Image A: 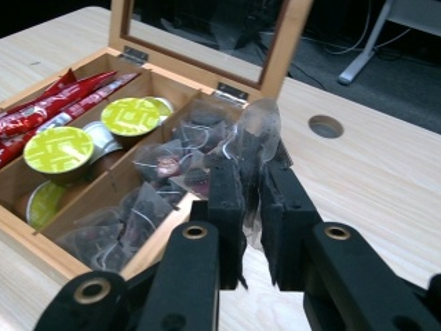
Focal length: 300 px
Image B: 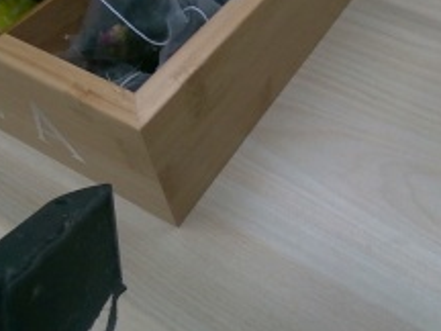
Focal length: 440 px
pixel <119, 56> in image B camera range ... 21.2 cm
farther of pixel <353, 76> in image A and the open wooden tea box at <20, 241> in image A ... pixel <353, 76> in image A
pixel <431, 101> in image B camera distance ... 24.4 cm
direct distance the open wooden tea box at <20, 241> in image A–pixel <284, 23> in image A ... 28.4 cm
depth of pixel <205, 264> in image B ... 20.1 cm
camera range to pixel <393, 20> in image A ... 163.2 cm
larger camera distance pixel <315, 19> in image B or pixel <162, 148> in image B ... pixel <315, 19> in image B
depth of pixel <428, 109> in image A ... 155.5 cm
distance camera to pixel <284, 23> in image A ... 28.3 cm
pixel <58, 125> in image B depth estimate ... 19.7 cm
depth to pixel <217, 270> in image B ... 19.9 cm
